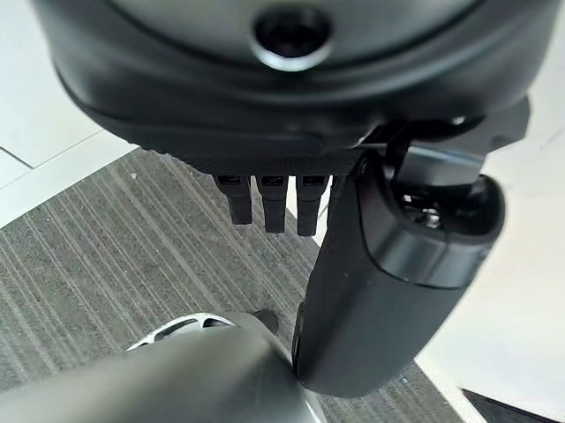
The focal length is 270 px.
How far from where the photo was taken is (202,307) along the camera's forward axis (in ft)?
1.93

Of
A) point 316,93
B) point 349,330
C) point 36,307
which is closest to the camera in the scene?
point 316,93

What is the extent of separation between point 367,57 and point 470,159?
30 mm

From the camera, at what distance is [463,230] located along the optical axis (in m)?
0.06

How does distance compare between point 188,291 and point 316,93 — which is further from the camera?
point 188,291

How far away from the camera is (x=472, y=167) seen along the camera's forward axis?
56 mm

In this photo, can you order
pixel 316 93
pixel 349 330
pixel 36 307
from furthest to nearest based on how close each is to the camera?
pixel 36 307, pixel 349 330, pixel 316 93

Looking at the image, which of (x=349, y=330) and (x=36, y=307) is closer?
(x=349, y=330)

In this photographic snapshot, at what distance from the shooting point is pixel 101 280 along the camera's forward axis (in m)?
0.58

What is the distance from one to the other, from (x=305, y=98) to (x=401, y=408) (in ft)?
2.31

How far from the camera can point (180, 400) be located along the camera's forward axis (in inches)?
2.43

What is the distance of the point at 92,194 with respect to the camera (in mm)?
614

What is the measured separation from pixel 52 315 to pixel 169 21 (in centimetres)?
73.2

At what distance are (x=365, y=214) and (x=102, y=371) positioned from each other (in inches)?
2.84

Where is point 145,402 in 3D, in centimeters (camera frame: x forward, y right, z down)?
(5.7, -3.2, 3.8)

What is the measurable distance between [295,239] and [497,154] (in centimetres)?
47.0

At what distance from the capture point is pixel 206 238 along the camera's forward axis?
2.039 ft

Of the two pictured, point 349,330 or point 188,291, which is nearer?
point 349,330

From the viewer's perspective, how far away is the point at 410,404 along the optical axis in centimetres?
57.3

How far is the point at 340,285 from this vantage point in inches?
2.65

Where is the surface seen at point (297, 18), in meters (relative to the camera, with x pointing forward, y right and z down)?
(0.043, 0.000, -0.032)

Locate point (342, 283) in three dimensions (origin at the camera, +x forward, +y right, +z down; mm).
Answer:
(66, 12, 15)

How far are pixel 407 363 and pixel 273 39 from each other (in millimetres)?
85
